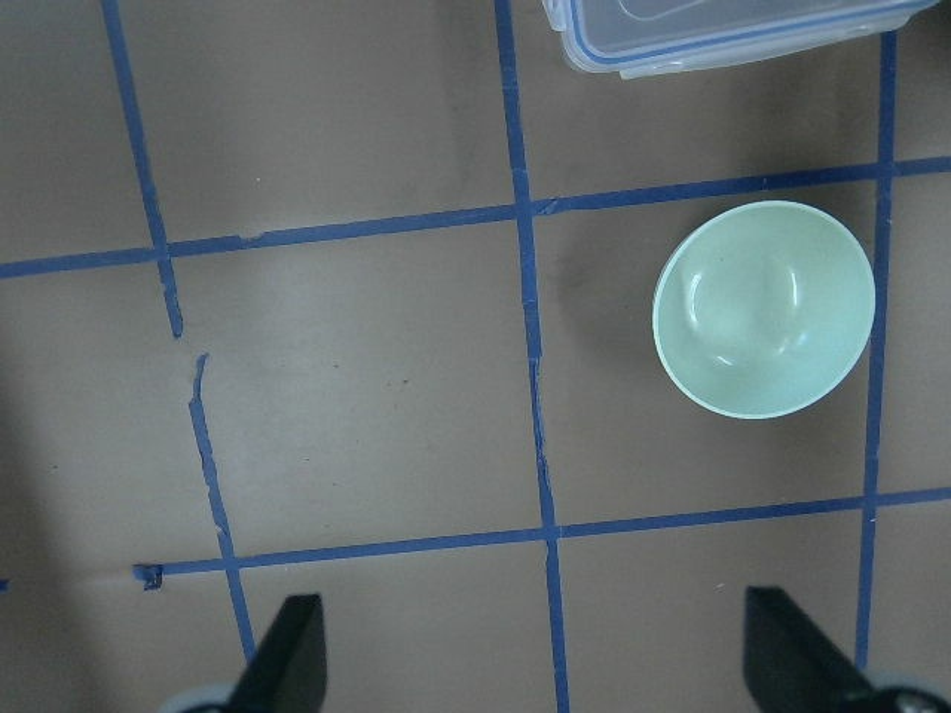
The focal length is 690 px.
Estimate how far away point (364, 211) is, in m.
0.462
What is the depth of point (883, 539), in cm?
52.5
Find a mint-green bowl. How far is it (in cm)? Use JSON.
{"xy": [764, 297], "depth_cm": 46.7}
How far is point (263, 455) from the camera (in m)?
0.509
